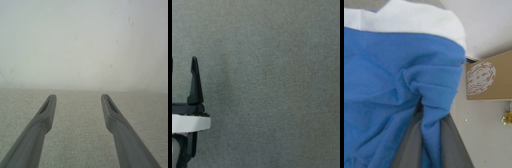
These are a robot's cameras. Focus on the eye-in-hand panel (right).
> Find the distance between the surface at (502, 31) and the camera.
491 mm.
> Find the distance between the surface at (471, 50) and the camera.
674 mm.
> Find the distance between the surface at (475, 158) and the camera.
690 mm.
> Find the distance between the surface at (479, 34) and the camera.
529 mm.
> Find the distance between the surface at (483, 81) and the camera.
650 mm.
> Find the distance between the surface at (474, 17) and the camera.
426 mm.
